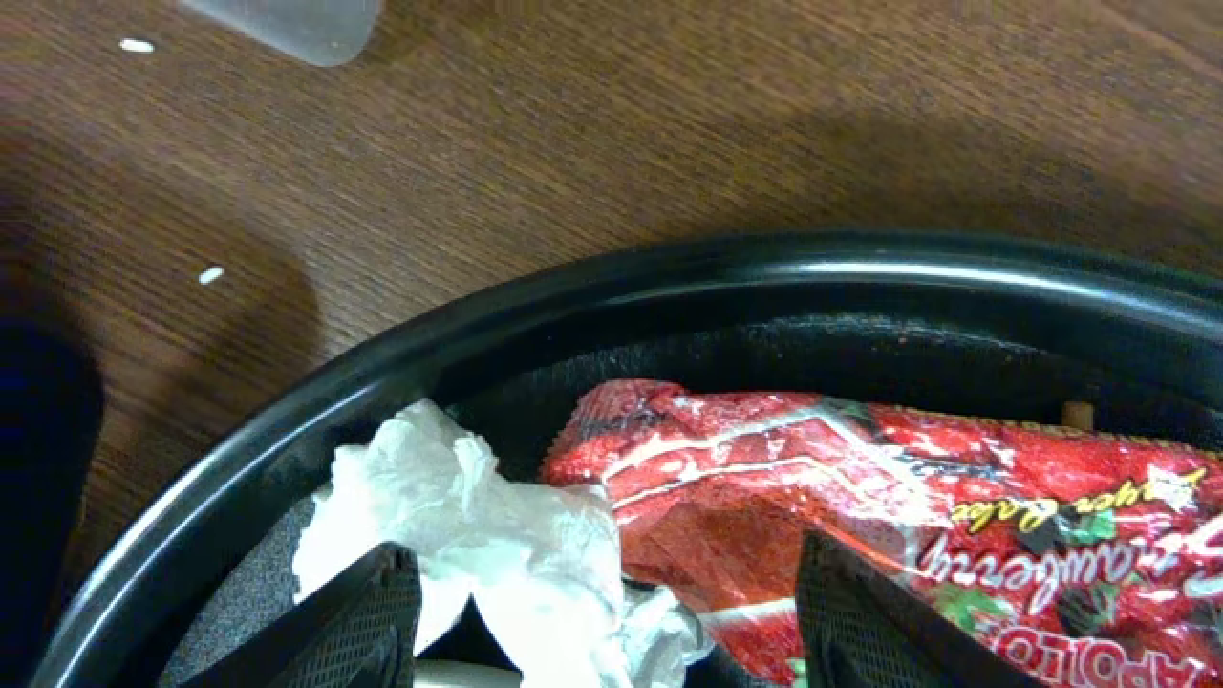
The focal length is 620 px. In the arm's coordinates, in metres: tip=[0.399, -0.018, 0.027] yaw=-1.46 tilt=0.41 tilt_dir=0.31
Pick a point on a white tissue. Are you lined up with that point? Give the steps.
White tissue: pixel (511, 541)
Going straight down, the gripper lands at: (614, 535)
Error right in the picture ≈ -0.017 m
Error up in the picture ≈ 0.000 m
Picture right, in the arm's axes = (cos(yaw), sin(yaw)) = (cos(-1.46), sin(-1.46)) = (0.111, -0.994)
Picture up, in the arm's axes = (-sin(yaw), cos(yaw)) = (0.994, 0.111)
Move = error right × picture right + error up × picture up = -0.017 × (0.111, -0.994) + 0.000 × (0.994, 0.111) = (-0.002, 0.017) m
Target = tip + move = (0.399, -0.018) + (-0.002, 0.017) = (0.397, -0.001) m
Length of the move = √((-0.002)² + 0.017²) = 0.017 m
Lined up (within 0.02 m)? 0.017 < 0.02, so yes
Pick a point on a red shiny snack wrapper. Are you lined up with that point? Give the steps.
Red shiny snack wrapper: pixel (1042, 526)
Going straight down, the gripper lands at: (614, 535)
Error right in the picture ≈ 0.074 m
Error up in the picture ≈ 0.003 m
Picture right, in the arm's axes = (cos(yaw), sin(yaw)) = (cos(-1.46), sin(-1.46)) = (0.111, -0.994)
Picture up, in the arm's axes = (-sin(yaw), cos(yaw)) = (0.994, 0.111)
Move = error right × picture right + error up × picture up = 0.074 × (0.111, -0.994) + 0.003 × (0.994, 0.111) = (0.011, -0.073) m
Target = tip + move = (0.399, -0.018) + (0.011, -0.073) = (0.410, -0.091) m
Length of the move = √(0.011² + (-0.073)²) = 0.074 m
Lined up (within 0.02 m)? 0.074 ≥ 0.02, so no
